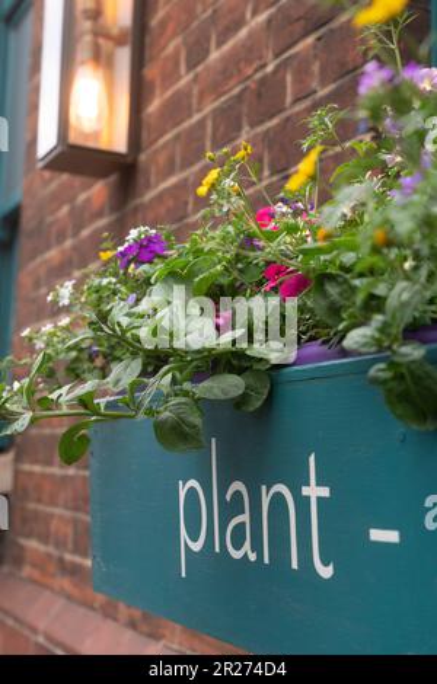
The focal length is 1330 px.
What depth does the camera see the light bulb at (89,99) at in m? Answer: 2.36 metres
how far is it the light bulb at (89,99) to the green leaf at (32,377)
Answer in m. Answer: 1.11 metres
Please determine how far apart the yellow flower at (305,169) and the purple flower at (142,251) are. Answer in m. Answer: 0.50 metres
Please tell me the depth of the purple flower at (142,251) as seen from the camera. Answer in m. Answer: 1.57 metres
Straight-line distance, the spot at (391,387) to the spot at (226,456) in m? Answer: 0.29 metres
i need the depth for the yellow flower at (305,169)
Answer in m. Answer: 1.10 metres
